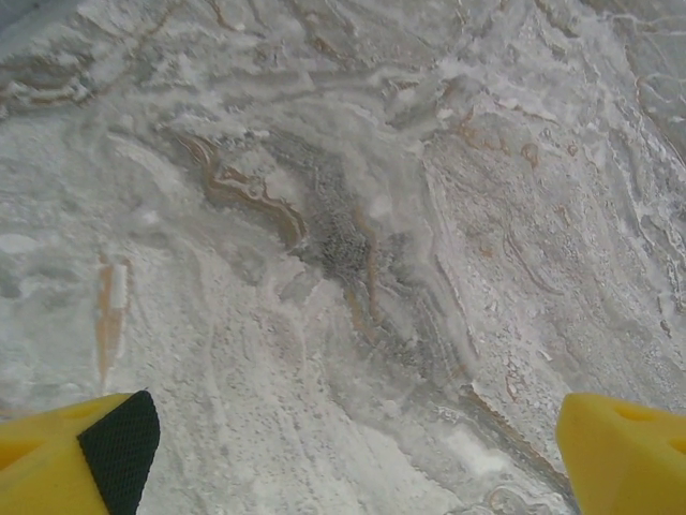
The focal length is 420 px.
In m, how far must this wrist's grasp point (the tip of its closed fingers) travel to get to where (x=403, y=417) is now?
0.12

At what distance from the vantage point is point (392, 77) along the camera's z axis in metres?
0.25

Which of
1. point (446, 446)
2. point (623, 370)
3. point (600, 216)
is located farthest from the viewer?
point (600, 216)

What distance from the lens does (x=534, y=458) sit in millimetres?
220

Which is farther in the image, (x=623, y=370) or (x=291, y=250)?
(x=623, y=370)

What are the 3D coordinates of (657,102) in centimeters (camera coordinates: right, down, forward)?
(22.6, -11.4, 30.4)

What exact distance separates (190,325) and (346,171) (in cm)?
11.1

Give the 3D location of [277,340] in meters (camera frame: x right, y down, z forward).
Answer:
(-0.034, 0.039, 0.199)

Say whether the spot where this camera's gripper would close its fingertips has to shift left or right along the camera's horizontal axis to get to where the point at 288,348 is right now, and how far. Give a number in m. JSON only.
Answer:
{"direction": "left", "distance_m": 0.029}

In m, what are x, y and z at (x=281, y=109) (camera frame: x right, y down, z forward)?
(-0.036, -0.079, 0.224)

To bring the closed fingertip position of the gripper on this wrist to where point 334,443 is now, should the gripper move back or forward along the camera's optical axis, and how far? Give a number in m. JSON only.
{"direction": "forward", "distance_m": 0.103}

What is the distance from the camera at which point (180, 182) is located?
7.96 inches

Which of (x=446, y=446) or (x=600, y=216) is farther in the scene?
(x=600, y=216)

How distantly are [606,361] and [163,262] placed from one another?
25.0 centimetres

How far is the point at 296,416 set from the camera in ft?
0.64

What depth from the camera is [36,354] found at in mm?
172

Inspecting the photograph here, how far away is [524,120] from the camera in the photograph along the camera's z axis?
0.27 m

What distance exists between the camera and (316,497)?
189mm

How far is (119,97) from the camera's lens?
20.3 centimetres

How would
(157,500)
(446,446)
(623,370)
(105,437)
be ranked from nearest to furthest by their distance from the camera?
(105,437), (157,500), (446,446), (623,370)

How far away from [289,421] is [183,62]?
0.19m

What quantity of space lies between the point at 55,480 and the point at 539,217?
0.840 ft

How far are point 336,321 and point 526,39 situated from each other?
23.2 cm

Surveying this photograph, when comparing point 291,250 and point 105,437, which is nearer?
point 105,437

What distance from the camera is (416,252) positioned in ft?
0.75

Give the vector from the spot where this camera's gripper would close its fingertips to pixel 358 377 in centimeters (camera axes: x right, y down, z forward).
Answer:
(0.4, 2.3, 11.2)

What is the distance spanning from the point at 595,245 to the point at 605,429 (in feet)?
0.72
